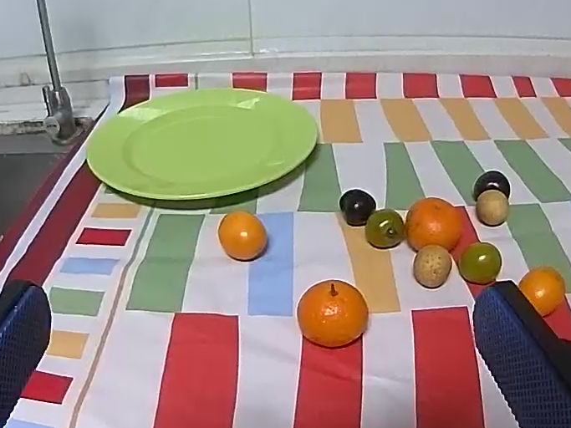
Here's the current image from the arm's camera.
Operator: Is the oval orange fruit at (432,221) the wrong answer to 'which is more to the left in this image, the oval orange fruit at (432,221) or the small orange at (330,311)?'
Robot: yes
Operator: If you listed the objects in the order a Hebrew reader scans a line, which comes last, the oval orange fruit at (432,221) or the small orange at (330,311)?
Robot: the small orange
